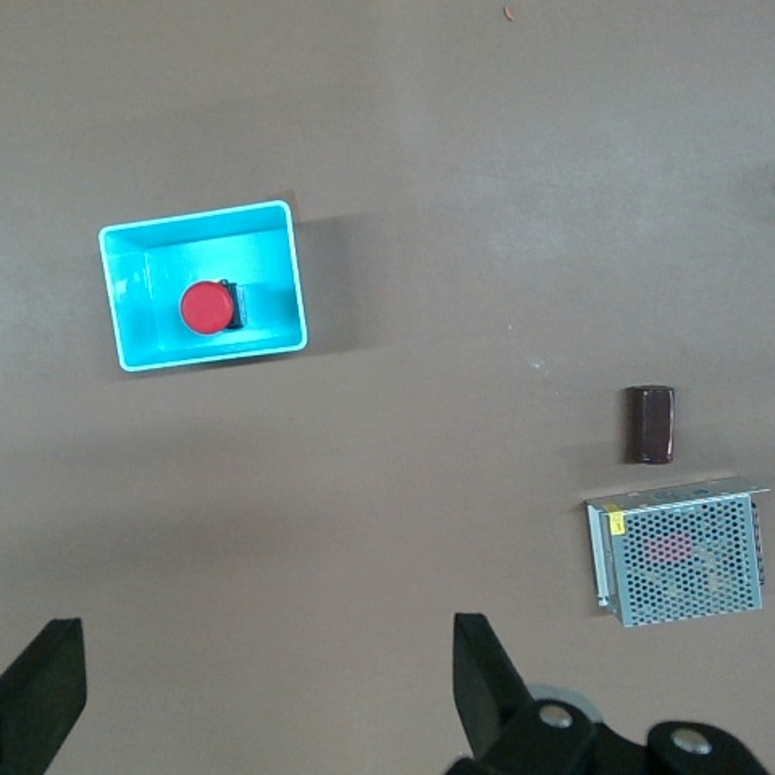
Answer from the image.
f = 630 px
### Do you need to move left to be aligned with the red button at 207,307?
Yes.

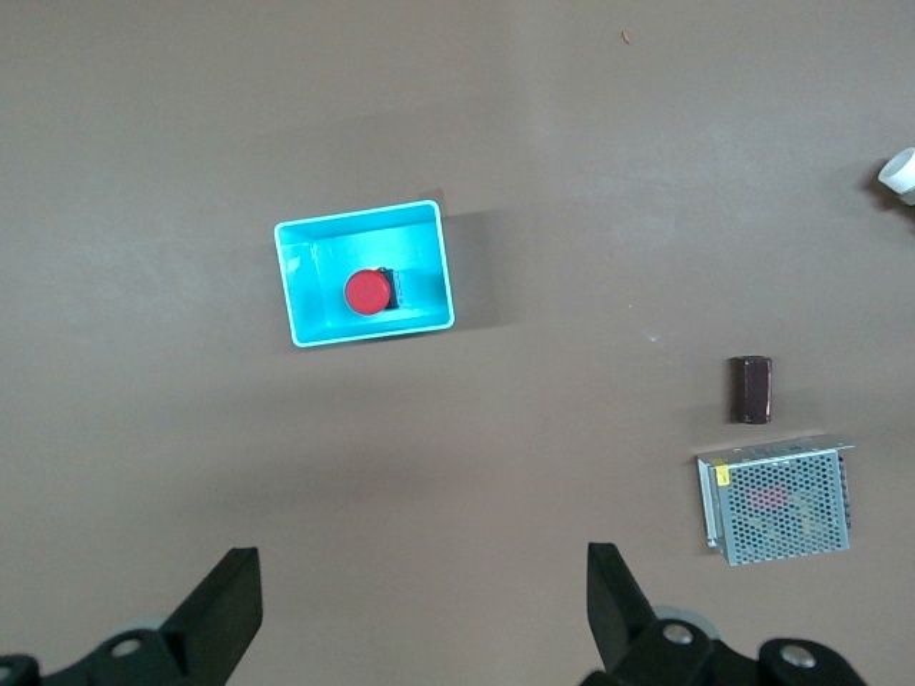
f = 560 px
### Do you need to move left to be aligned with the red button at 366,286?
Yes.

